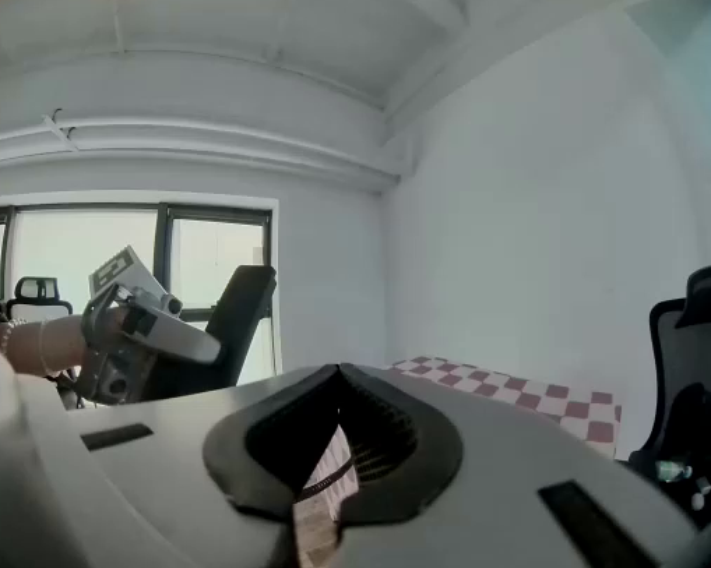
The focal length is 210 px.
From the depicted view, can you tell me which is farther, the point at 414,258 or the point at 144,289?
the point at 414,258

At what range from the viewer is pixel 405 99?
1719 millimetres

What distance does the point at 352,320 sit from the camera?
190.1 cm

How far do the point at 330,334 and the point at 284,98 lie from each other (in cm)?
214.5

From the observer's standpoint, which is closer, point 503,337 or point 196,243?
point 503,337

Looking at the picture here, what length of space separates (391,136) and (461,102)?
940 millimetres

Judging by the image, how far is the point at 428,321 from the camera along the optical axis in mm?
1659

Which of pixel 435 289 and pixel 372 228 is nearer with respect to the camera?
pixel 435 289

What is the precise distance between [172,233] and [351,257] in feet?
5.109

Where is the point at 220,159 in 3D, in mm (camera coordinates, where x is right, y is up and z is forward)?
(-957, 865, 1166)

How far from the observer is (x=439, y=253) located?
152.6 cm

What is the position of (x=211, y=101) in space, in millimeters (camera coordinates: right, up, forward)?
(-1105, 1395, 1060)

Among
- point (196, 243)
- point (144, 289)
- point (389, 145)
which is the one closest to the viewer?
point (144, 289)

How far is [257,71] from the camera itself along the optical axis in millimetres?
1236

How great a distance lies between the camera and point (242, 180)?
1.375 meters

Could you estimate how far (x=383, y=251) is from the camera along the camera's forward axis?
210.4 centimetres

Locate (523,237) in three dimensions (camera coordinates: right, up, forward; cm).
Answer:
(93.8, 23.2, 100.1)

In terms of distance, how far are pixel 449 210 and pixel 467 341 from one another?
36.43 inches

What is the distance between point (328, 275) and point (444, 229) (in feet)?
3.258

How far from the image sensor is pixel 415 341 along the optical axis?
1.790m

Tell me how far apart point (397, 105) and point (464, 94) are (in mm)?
992

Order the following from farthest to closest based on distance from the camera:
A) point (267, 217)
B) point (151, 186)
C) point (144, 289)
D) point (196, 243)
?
point (267, 217), point (196, 243), point (151, 186), point (144, 289)

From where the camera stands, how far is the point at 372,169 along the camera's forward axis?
1712 mm
